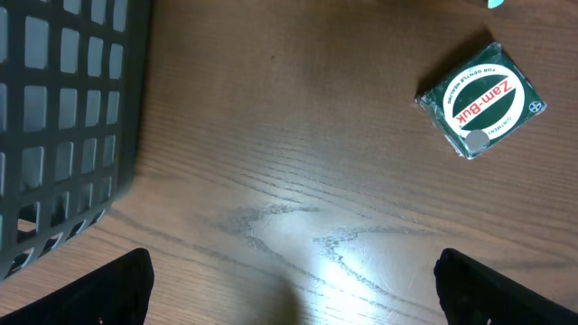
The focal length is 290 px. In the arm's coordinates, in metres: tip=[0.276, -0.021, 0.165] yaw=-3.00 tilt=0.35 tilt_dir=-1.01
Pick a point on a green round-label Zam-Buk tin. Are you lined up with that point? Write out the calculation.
Green round-label Zam-Buk tin: pixel (484, 100)
Where the gripper would land: (318, 173)
Error right in the image ≈ 0.122 m
Error up in the image ≈ 0.064 m
Image right, in the arm's axes = (cos(yaw), sin(yaw)) = (cos(-3.00), sin(-3.00)) = (-0.990, -0.141)
Image up, in the arm's axes = (-sin(yaw), cos(yaw)) = (0.141, -0.990)
Move = error right * image right + error up * image up = 0.122 * (-0.990, -0.141) + 0.064 * (0.141, -0.990) = (-0.112, -0.081) m
Target = tip + move = (0.276, -0.021) + (-0.112, -0.081) = (0.164, -0.102) m
Distance to move = sqrt((-0.112)^2 + (-0.081)^2) = 0.138 m
Lined up (within 0.02 m)? 0.138 >= 0.02, so no
